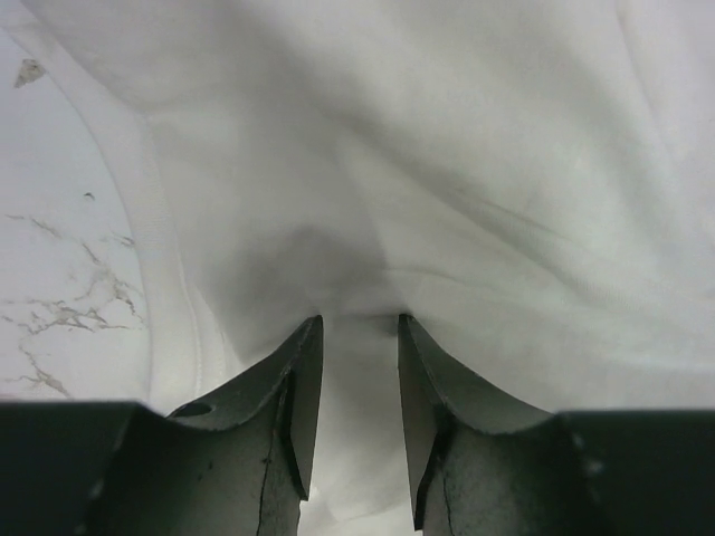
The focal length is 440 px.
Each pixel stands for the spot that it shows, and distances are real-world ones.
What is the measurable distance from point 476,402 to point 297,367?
0.041 meters

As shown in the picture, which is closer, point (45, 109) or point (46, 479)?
point (46, 479)

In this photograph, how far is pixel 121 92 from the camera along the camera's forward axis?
5.01 inches

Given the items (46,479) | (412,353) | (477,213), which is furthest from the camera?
(477,213)

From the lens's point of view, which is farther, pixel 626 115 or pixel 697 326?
pixel 697 326

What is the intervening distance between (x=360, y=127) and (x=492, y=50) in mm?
41

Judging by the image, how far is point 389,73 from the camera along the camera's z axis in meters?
0.119

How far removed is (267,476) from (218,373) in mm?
104

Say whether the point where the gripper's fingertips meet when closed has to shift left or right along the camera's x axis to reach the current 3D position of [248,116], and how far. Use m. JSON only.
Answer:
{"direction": "left", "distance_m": 0.032}

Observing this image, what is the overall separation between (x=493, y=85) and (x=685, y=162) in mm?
63

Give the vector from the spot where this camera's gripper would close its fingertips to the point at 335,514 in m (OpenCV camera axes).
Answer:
(-0.010, 0.086, 0.037)

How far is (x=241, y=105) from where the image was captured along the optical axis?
127 mm

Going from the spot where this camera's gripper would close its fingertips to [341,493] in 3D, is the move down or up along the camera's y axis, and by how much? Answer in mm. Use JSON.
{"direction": "down", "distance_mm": 74}

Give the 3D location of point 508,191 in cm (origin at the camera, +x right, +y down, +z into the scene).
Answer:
(4.3, -2.3, 13.0)

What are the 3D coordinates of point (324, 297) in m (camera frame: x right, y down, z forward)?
(-0.013, 0.009, 0.147)

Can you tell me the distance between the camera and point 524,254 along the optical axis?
0.139 meters

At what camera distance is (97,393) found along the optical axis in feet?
0.550

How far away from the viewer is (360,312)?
0.485ft

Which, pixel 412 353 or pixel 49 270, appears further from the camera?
pixel 49 270

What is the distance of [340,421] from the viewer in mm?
168

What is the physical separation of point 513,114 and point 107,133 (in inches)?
4.73

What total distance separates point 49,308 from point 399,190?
0.425ft

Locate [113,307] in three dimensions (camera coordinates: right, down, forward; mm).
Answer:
(-89, 13, 154)

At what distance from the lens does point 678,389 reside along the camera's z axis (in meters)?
0.158

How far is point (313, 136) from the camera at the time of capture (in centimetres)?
12.9

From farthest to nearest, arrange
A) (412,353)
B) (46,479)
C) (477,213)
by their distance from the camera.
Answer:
(477,213)
(412,353)
(46,479)

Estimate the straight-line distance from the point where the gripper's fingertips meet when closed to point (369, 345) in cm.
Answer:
1.0
